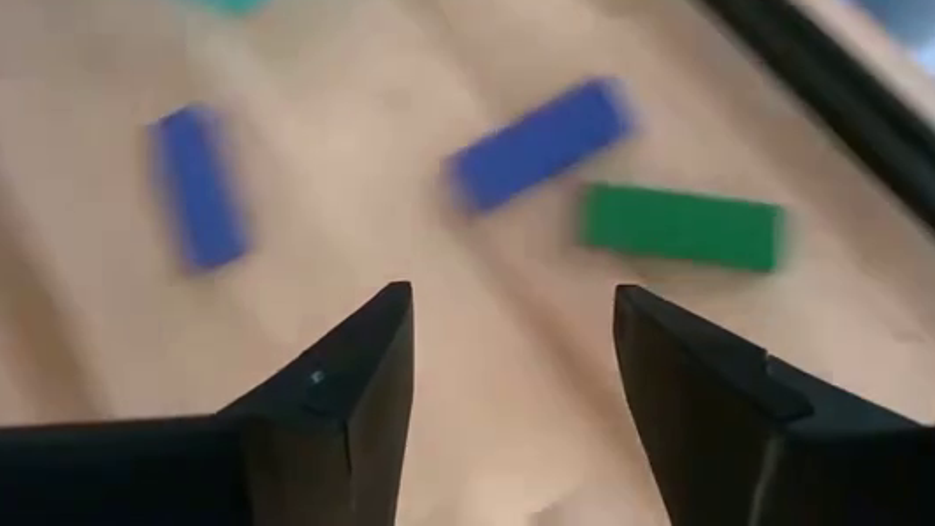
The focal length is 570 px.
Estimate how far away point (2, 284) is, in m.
0.287
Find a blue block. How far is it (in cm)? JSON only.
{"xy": [579, 124], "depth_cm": 22.9}
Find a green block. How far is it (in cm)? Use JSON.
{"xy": [640, 220], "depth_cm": 21.5}
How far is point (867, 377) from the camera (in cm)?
20.1
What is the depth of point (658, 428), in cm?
8.8
